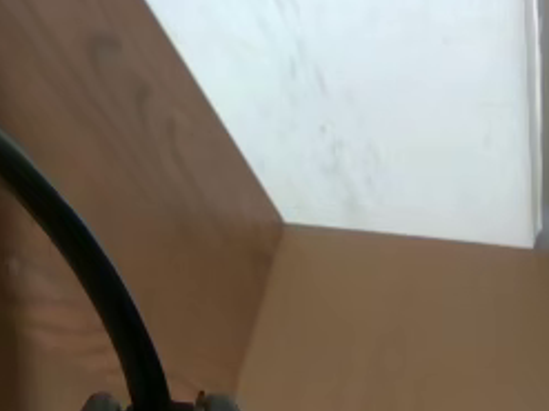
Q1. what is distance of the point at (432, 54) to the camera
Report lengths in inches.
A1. The camera is 27.5 in from the point at (432, 54).

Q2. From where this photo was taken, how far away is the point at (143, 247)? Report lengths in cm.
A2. 77.3 cm from the camera.

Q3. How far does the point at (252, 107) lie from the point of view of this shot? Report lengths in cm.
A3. 86.1 cm from the camera.

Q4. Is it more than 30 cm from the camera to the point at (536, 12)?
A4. yes

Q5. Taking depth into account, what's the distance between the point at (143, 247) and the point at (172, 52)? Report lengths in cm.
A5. 21.7 cm or so.

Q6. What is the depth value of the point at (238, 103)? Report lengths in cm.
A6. It's 86.3 cm away.

